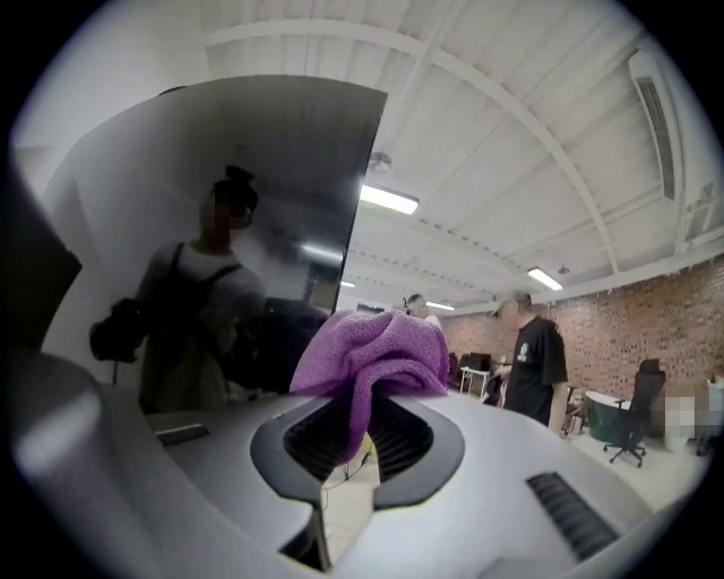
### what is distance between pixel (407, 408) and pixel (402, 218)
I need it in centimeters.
About 252.0 centimeters, straight-line.

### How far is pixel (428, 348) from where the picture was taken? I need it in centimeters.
I'd estimate 9.7 centimeters.

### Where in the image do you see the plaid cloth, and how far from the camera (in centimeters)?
I can't find the plaid cloth in this picture.

